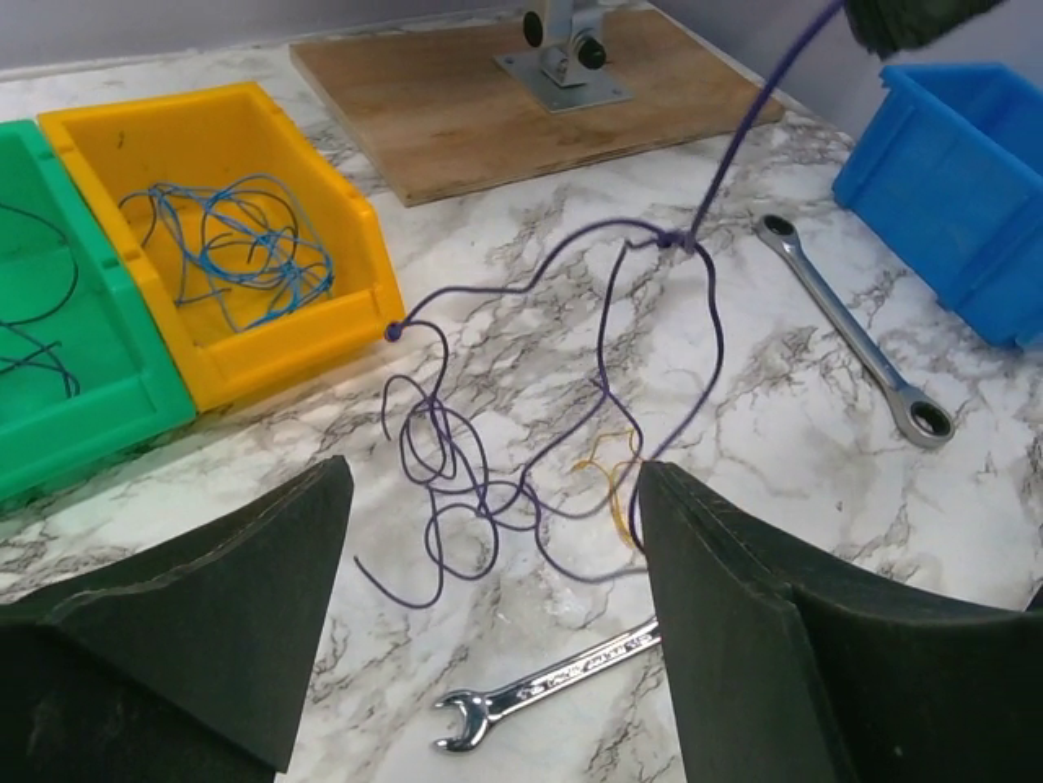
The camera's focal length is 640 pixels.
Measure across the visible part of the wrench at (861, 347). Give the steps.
True size ~ 22.7 cm
Opposite edges: (757, 221), (942, 444)
Size in the image = sqrt((942 - 757)**2 + (444 - 221)**2) = 290 px
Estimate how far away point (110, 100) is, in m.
0.480
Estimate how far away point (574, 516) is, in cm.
34.3
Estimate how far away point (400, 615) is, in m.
0.294
